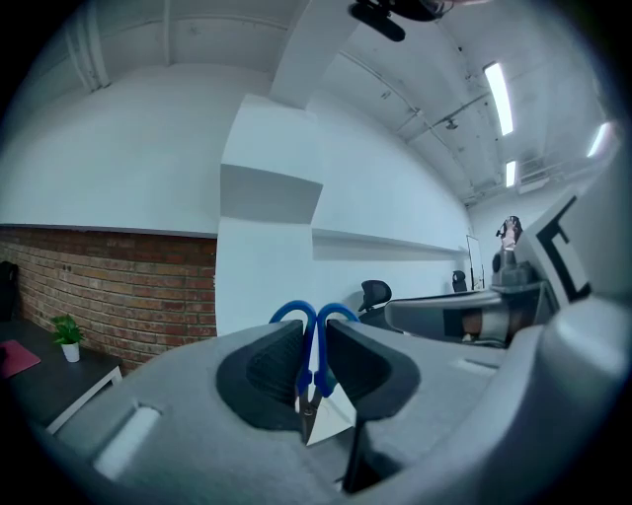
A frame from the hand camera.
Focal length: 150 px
Prompt: Find the real distance, not the image one, between point x=179, y=225 and point x=434, y=216. Answer in m. Round it. Just the number.
Response: 2.5

Prompt: Roughly how much farther back than point x=272, y=157 is point x=377, y=155 (m)? Round it. Just the number.
Response: 0.7

Prompt: I want the one farther from the camera, point x=434, y=216 or point x=179, y=225.
Response: point x=434, y=216

Prompt: Quick one: point x=418, y=173 or point x=336, y=329, which is farther out from the camera?
Response: point x=418, y=173

Prompt: What's the camera depth reading for point x=426, y=265 (m)? Round it. Just the number.
Response: 1.6

